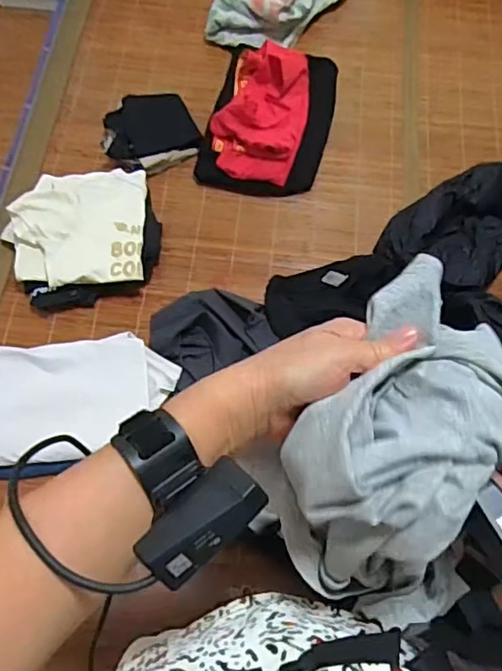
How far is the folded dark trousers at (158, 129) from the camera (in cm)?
106.4
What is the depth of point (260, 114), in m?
0.99
